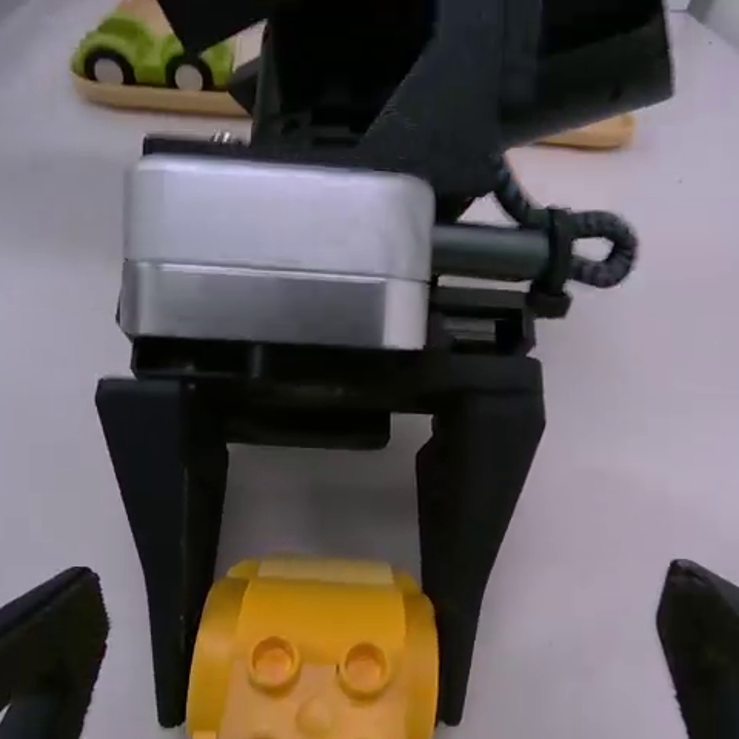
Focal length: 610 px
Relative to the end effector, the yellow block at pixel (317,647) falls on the left.
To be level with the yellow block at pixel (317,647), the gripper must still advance 1.7 cm.
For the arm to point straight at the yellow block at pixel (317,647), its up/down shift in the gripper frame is 3.1 cm down.
